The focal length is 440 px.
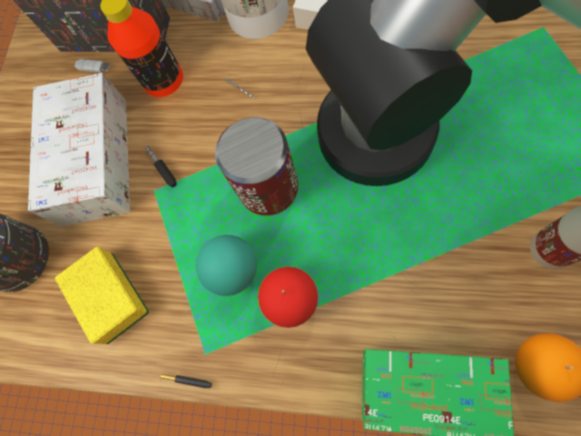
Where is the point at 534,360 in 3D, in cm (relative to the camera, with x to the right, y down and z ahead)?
(22.4, 13.0, 39.9)

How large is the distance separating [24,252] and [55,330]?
0.099 m

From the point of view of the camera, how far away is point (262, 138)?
43.3 centimetres

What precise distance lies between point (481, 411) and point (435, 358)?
0.054 m

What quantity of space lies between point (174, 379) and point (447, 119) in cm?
43.9

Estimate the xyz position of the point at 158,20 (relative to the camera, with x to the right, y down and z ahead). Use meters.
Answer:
(-0.183, -0.273, 0.602)

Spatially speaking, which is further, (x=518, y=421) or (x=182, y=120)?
(x=182, y=120)

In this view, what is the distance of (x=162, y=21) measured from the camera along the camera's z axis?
0.613m

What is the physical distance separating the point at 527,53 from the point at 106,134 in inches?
20.98

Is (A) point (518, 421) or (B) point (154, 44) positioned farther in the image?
(B) point (154, 44)

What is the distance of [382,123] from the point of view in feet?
1.243

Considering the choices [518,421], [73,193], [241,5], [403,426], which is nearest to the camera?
[403,426]

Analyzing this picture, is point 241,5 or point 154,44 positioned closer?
point 154,44

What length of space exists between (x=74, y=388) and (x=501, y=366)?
1.460 ft

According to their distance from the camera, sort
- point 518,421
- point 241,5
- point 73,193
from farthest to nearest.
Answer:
point 241,5
point 73,193
point 518,421

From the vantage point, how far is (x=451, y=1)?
322 mm

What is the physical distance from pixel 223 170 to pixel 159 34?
0.220 metres

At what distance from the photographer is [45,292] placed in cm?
53.0

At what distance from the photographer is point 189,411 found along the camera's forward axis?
48.89 inches

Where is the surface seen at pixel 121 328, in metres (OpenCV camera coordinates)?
(-0.189, 0.123, 0.487)

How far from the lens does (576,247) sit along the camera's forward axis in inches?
15.65

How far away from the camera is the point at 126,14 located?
0.481 meters

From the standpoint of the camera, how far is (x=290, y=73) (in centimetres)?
58.4
